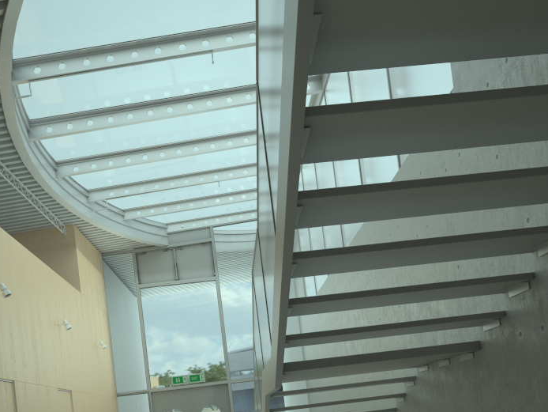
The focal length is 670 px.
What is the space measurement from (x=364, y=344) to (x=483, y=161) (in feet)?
15.5

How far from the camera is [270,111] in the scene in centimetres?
354

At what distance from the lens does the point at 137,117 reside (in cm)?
1072

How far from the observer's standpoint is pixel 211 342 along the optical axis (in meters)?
16.5

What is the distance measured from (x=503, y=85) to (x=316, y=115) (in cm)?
224

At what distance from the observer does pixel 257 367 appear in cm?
780

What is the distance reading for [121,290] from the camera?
16730mm

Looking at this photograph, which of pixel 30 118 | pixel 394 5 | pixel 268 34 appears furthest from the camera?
pixel 30 118

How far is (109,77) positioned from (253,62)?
2000 millimetres

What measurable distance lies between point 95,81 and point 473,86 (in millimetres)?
6166

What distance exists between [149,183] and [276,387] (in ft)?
31.5

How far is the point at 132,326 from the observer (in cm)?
1647

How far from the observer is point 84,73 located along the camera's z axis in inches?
355

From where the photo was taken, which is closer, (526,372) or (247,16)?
(526,372)

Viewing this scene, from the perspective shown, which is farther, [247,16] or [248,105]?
[248,105]

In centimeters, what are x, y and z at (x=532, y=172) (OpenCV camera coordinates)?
(118, -14, 323)

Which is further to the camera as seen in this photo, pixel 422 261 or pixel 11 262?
pixel 11 262

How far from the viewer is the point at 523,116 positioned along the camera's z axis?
9.76 feet

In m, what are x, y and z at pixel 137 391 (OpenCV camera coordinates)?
(-3.36, 4.44, 15.95)

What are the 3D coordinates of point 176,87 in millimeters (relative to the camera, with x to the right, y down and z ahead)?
(-1405, -1622, 10438)

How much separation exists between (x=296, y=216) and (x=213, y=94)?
779 cm

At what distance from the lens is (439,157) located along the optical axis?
18.9ft

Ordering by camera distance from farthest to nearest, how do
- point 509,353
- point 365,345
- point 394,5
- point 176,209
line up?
point 176,209 → point 365,345 → point 509,353 → point 394,5
